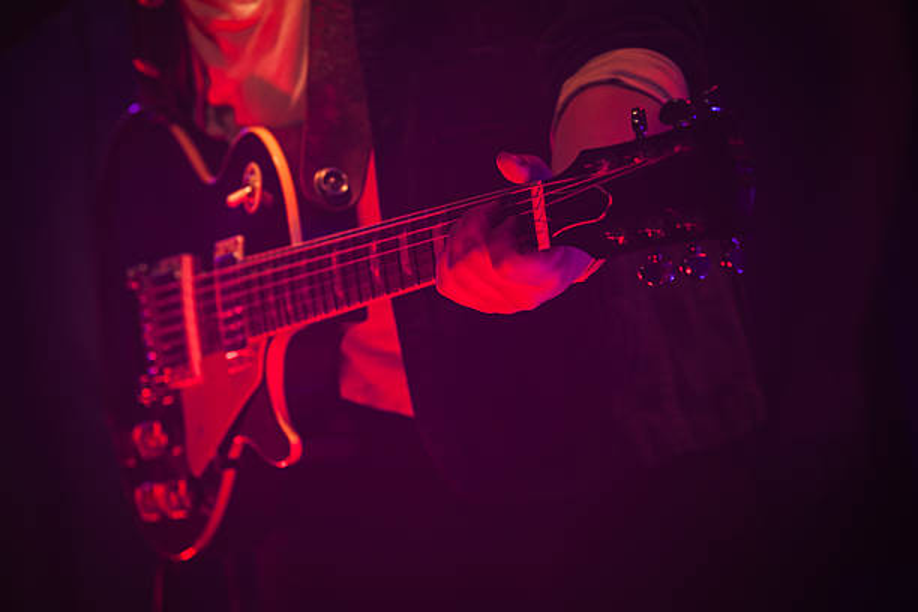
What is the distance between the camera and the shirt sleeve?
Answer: The distance between the lens and the shirt sleeve is 61.0cm.
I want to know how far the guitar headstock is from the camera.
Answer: Seen from the camera, the guitar headstock lies at a depth of 47.4cm.
